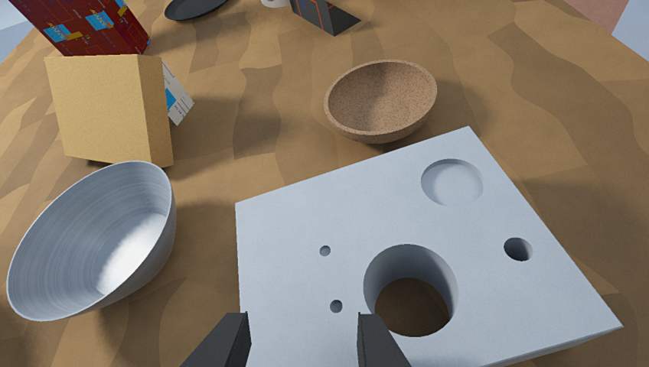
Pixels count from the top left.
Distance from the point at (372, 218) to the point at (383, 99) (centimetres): 16
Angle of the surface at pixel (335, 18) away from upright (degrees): 0
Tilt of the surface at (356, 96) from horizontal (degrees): 34
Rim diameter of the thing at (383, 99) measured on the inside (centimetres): 8
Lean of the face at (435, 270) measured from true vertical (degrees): 0
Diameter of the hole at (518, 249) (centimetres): 1
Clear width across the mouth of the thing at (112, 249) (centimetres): 12
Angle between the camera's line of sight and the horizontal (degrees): 52
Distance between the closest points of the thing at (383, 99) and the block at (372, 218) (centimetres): 4
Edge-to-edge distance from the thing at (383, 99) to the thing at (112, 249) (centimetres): 13
